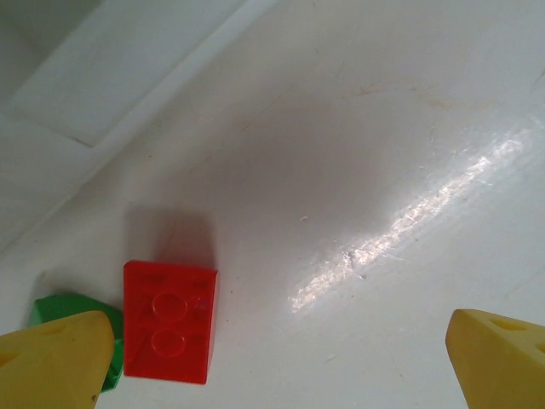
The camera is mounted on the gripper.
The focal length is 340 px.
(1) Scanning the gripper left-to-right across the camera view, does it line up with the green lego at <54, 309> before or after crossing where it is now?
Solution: before
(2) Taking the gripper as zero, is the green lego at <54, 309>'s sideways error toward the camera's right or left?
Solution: left
